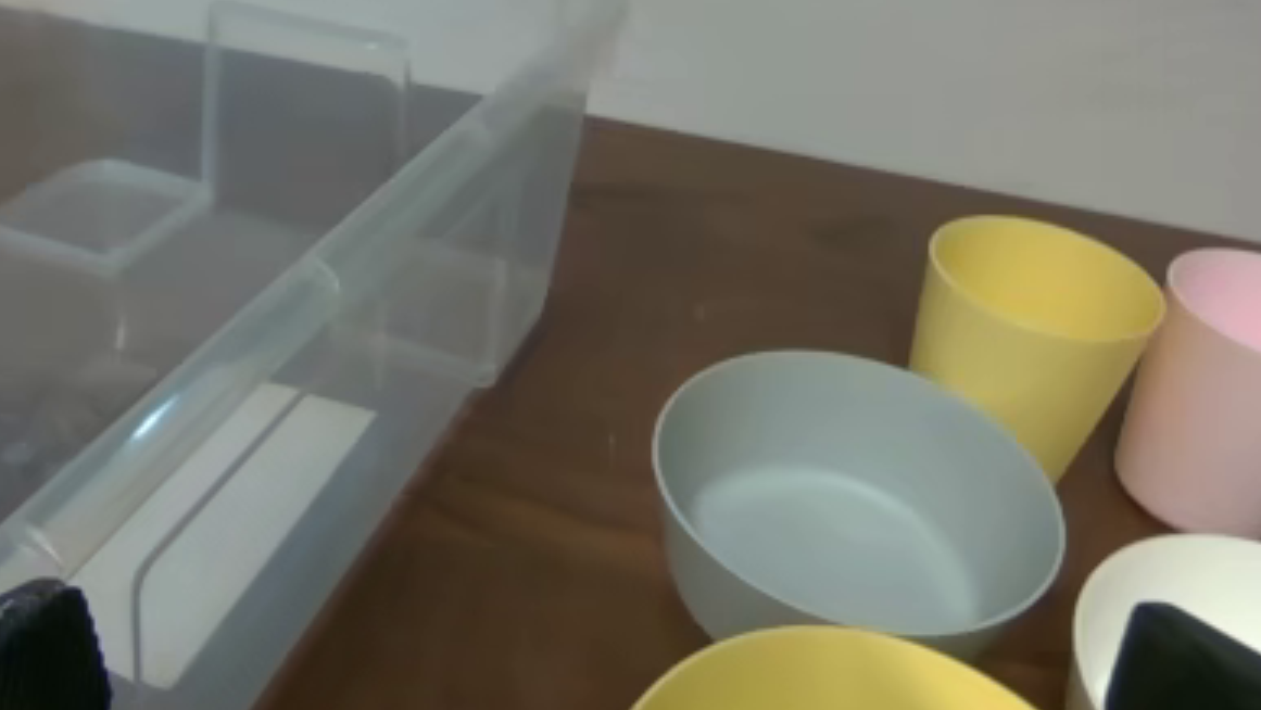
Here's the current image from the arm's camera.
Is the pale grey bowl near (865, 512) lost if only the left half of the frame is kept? yes
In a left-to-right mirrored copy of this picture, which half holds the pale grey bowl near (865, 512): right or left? left
